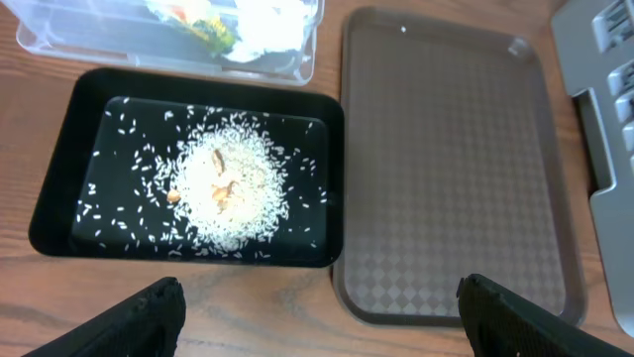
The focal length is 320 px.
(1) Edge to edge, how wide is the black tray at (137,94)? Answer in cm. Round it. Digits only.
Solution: 19
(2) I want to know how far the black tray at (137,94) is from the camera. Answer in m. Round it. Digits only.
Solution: 0.35
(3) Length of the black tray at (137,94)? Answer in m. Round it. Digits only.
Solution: 0.27
